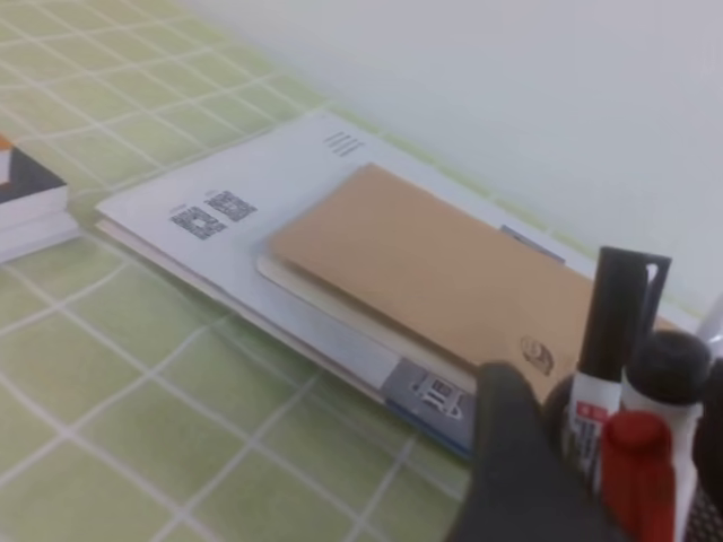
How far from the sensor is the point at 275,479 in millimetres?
240

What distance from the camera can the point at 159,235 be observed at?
0.981ft

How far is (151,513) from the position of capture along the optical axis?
0.214 meters

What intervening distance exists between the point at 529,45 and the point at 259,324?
29.3cm

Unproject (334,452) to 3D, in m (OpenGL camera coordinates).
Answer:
(-0.005, -0.061, -0.260)

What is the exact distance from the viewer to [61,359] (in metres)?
0.248

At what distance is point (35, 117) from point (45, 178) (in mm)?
83

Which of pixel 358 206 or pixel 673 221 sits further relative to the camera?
pixel 673 221

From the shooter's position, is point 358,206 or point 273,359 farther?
point 358,206

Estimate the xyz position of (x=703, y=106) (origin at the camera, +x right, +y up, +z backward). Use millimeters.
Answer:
(218, 113, -426)

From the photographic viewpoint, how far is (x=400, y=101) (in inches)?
20.49

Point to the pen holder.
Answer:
[705, 515]

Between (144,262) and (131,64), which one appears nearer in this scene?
(144,262)

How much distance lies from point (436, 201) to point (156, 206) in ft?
0.522

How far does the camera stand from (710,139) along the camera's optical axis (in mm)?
433

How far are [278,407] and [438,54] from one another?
12.66 inches

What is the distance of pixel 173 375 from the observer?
0.856 ft

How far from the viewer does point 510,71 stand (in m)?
0.472
